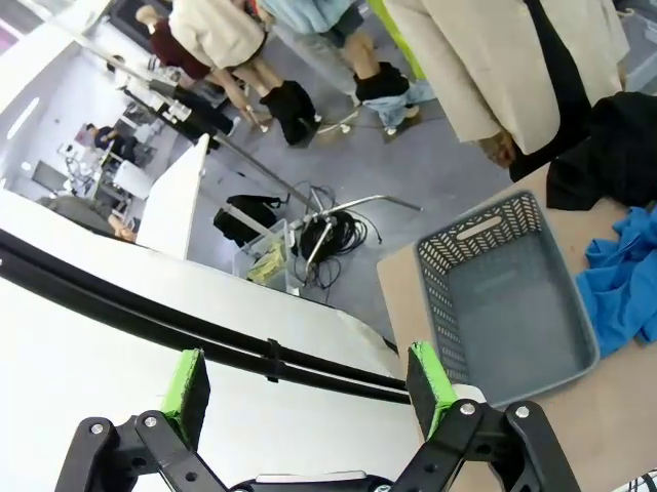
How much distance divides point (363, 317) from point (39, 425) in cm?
162.3

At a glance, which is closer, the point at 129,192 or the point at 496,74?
the point at 496,74

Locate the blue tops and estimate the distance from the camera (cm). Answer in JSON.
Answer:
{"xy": [621, 271], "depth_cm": 42.7}

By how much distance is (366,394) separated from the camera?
2.320 ft

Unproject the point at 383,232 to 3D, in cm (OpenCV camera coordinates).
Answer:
(30.7, -8.6, 202.7)

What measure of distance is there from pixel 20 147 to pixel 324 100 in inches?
162.04

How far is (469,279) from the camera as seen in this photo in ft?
2.15

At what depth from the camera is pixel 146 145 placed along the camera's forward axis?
4.75 meters

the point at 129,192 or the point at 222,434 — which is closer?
the point at 222,434

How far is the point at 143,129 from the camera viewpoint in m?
4.68

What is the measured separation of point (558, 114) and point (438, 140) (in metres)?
1.37

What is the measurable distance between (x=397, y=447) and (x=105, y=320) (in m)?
0.95

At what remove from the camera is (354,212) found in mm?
2244

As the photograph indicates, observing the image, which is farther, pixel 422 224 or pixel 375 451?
pixel 422 224

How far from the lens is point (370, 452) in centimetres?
89.4

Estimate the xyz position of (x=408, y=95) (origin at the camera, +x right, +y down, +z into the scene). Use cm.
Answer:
(53.2, -100.4, 228.1)

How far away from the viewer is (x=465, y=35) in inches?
23.69

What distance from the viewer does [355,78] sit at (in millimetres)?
2155
